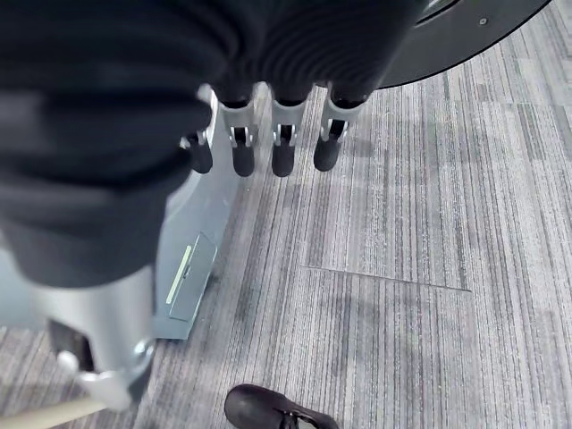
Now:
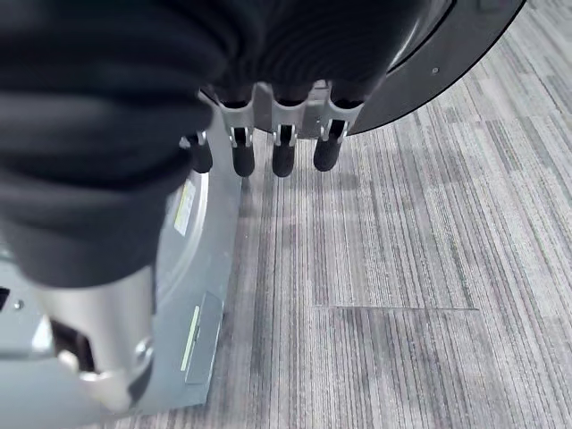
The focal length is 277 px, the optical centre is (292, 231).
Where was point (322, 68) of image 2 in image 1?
on the gripper
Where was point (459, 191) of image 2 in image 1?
on the gripper
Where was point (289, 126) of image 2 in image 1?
on the gripper
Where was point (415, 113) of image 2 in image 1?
on the gripper
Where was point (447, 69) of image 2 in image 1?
on the gripper
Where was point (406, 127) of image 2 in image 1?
on the gripper
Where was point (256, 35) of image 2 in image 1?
on the gripper
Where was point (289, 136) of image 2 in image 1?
on the gripper
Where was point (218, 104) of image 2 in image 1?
on the gripper
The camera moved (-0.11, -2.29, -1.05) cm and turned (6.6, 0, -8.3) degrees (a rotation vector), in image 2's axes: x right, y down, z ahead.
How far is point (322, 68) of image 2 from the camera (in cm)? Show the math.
Same point in image 1: it moves with the camera, so can't triangulate
Depth by eye ≈ 7.4 cm
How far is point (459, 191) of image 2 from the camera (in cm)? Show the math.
Same point in image 1: it moves with the camera, so can't triangulate
Depth by eye ≈ 5.8 cm
